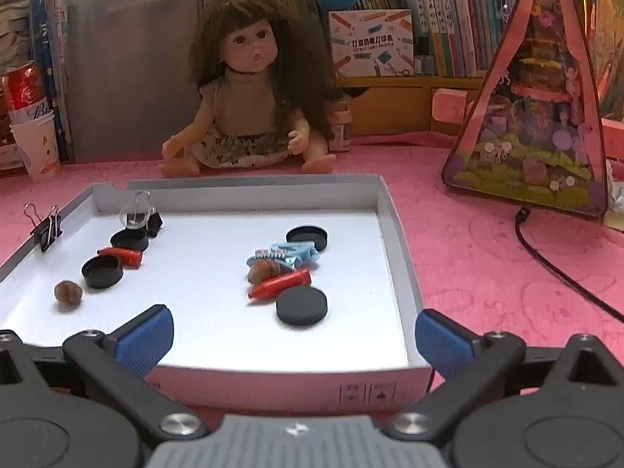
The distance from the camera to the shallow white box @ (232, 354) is 8.8 in.
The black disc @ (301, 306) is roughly 1.3 in across.
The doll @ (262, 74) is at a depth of 18.1 in.
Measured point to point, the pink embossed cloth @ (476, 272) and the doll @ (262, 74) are 13.1 in apart.
